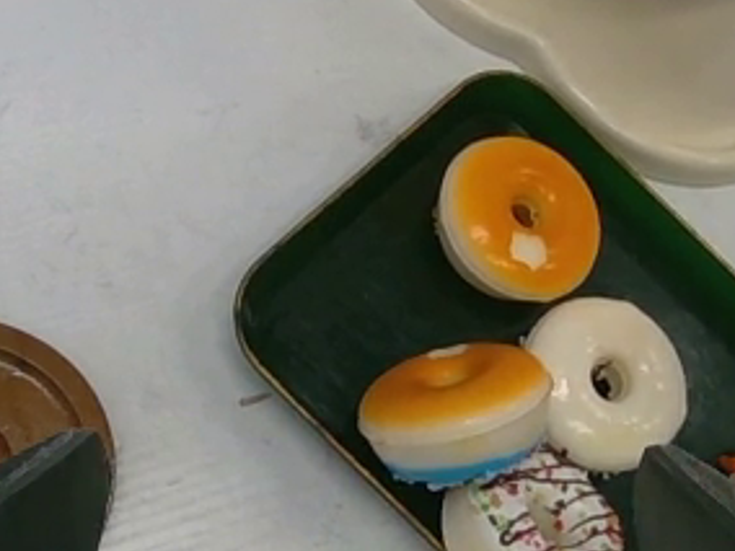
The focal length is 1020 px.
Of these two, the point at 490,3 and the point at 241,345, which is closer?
the point at 241,345

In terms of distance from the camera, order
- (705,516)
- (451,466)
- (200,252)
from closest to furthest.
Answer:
(705,516) → (451,466) → (200,252)

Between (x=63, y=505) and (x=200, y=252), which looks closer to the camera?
(x=63, y=505)

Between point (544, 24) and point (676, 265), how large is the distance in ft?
0.412

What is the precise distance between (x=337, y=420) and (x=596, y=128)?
180 millimetres

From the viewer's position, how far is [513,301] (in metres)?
0.422

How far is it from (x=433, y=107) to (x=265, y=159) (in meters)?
0.072

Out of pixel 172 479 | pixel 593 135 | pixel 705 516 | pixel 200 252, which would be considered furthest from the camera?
pixel 593 135

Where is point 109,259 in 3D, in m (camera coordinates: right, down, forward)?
(-0.097, -0.005, 0.388)

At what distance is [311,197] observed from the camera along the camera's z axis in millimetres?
418

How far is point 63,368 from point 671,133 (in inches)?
11.31

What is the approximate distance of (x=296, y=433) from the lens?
15.01 inches

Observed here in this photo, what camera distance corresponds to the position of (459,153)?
0.408 m

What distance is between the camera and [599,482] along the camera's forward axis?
1.311 feet

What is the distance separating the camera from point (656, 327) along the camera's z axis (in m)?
0.400

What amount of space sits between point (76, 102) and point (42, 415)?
128 mm

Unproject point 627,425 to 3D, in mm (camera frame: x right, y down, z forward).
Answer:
(99, 57, 379)

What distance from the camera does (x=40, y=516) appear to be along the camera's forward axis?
0.124 m

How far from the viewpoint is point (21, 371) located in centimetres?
35.7

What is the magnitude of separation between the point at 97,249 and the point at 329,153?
4.07 inches

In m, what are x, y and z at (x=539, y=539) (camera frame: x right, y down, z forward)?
(0.058, 0.089, 0.337)

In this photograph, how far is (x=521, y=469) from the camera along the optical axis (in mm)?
355

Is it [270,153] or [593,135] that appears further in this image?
[593,135]
